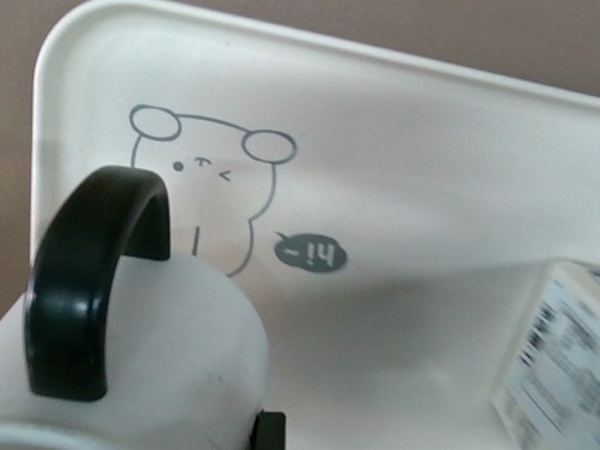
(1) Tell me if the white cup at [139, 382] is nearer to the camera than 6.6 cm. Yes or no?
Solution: No
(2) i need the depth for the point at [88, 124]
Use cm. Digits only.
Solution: 19.3
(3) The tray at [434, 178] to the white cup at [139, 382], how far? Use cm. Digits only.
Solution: 12.8
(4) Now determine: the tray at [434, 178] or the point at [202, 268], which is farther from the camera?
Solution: tray at [434, 178]
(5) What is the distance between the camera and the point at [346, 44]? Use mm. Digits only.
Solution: 182
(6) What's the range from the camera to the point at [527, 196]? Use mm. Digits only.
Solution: 203
